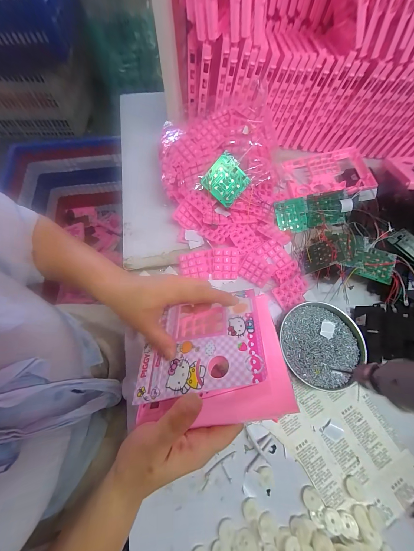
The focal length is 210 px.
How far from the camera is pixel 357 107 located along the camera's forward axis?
0.421 m

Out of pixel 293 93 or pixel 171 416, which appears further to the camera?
pixel 293 93

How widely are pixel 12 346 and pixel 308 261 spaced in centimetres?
44.1

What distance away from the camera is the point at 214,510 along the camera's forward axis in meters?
0.267

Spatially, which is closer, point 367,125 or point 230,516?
point 230,516

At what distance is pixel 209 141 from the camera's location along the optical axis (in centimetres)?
40.4

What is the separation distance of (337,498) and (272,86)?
2.290 feet

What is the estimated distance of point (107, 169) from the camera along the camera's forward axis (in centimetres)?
102.4

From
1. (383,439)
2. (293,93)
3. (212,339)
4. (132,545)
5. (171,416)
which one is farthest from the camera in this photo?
(293,93)

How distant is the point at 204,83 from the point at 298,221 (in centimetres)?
34.8

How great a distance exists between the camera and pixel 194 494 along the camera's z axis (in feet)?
0.899

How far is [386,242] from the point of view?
391mm

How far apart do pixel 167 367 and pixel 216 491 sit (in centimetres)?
20.5

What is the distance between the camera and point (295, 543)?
0.252 m

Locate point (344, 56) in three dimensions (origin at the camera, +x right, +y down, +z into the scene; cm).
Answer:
(24.3, -38.8, 36.5)

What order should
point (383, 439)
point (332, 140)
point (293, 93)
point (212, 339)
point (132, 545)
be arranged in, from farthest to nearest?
1. point (332, 140)
2. point (293, 93)
3. point (383, 439)
4. point (132, 545)
5. point (212, 339)

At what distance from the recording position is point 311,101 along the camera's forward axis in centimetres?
42.9

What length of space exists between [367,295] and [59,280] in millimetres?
531

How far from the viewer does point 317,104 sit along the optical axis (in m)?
0.431

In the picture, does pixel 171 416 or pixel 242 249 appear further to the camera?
pixel 242 249

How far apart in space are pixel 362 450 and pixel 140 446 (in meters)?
0.326

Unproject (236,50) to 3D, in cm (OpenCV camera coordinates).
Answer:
(5.5, -41.1, 37.6)

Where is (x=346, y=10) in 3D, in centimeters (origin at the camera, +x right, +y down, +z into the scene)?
(26.1, -49.6, 38.4)
